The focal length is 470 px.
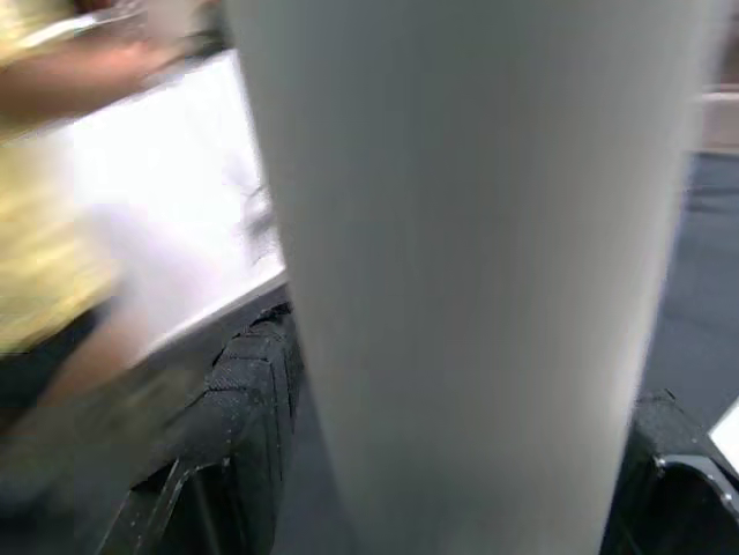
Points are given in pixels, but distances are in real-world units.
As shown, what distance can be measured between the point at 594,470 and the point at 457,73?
5.3 cm

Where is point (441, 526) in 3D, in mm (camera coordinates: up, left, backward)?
(-33, -11, -61)

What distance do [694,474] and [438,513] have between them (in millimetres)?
33

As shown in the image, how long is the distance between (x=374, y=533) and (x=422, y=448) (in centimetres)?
2.2

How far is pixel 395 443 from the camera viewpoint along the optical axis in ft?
0.191

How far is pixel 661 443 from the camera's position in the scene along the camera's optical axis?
6.1cm

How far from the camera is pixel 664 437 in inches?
2.42

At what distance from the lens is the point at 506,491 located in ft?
0.185

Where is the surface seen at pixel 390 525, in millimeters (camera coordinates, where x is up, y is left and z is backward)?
(-35, -4, -65)

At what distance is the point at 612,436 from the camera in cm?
6.0

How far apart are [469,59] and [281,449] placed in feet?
0.202

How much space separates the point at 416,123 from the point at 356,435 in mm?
40

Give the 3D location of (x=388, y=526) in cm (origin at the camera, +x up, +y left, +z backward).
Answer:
(-3.6, -0.4, -6.5)

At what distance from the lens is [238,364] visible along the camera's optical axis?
0.073 metres

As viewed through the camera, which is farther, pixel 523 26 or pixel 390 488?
pixel 390 488

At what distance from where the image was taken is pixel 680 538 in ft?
0.197

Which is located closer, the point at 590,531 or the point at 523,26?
the point at 523,26

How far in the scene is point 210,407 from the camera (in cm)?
6.6

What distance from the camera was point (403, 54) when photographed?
4.3 centimetres
